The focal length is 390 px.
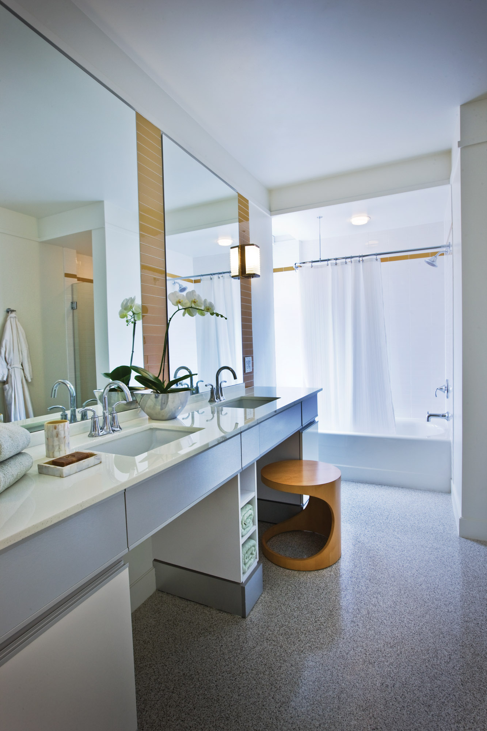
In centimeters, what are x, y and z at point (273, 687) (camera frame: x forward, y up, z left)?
(134, -111, -10)

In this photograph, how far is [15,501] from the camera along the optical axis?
839 millimetres

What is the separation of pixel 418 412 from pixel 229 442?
326 cm

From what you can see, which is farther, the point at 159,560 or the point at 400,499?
the point at 400,499

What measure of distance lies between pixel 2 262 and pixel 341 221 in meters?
3.18

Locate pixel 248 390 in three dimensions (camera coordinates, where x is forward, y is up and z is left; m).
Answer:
(2.87, -0.19, -0.03)

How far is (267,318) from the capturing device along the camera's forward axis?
3.50 meters

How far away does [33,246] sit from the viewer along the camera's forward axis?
1.29 meters

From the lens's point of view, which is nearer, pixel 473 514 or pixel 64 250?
pixel 64 250

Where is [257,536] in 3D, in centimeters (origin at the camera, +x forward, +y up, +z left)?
(191, -84, -7)

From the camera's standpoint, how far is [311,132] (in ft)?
8.26

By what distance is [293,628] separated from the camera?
1.63 m

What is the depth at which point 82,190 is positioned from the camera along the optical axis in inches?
60.3

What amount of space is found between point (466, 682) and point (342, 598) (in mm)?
563

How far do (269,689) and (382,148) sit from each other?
3.15m

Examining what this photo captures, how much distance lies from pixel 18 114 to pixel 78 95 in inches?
14.6

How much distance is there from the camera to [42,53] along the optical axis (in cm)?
136

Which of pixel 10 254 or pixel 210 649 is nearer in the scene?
pixel 10 254

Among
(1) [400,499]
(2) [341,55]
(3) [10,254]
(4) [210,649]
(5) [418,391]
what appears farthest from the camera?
(5) [418,391]

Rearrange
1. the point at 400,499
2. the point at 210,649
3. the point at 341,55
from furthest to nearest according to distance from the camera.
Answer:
1. the point at 400,499
2. the point at 341,55
3. the point at 210,649

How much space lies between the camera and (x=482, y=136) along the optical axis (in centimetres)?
224

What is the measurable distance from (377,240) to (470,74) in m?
2.28

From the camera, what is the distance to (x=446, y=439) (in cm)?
308
